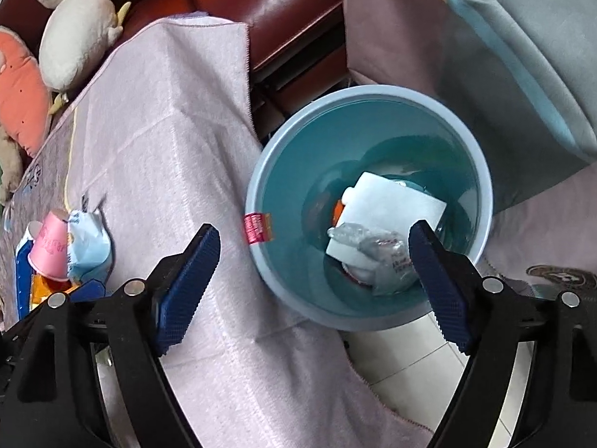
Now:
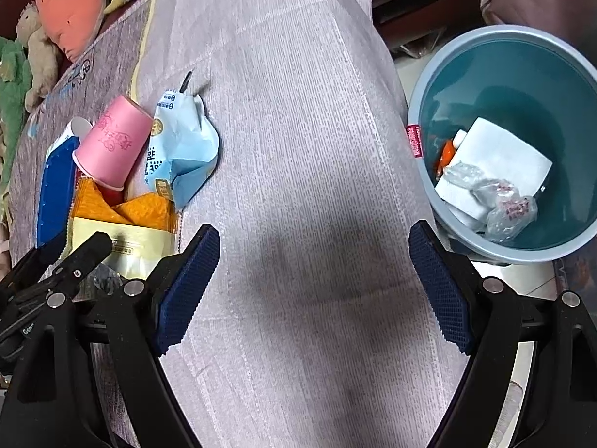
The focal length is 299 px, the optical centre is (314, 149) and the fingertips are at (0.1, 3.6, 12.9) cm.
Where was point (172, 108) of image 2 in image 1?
[79, 222]
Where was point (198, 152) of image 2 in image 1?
[98, 254]
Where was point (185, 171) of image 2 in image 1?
[88, 271]
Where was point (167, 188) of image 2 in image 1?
[80, 283]
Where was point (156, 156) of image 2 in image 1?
[72, 260]
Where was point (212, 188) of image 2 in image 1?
[113, 278]
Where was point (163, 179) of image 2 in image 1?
[75, 277]
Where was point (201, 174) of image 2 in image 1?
[101, 271]
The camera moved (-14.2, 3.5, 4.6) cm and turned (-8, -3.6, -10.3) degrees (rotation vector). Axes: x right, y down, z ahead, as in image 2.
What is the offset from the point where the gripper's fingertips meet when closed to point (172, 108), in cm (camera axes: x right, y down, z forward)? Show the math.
Same point in image 1: (79, 222)
Lens distortion: too large to triangulate
Depth by eye ~ 23.3 cm
Right of the camera ~ -12.1 cm
Down from the camera ~ -3.5 cm
From the fingertips = (right, down, depth) - fingertips = (-12.1, -3.5, 23.3) - (0.1, 3.6, 12.9) = (-12.2, -7.1, 10.4) cm
Between the fingers? no
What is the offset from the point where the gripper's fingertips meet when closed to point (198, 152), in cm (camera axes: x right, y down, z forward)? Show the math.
Same point in image 1: (98, 254)
Lens distortion: too large to triangulate
Depth by eye ~ 22.6 cm
Right of the camera ~ -9.2 cm
Down from the camera ~ 0.3 cm
From the fingertips = (right, down, depth) - fingertips = (-9.2, 0.3, 22.6) - (0.1, 3.6, 12.9) = (-9.3, -3.3, 9.7) cm
Between the fingers? no
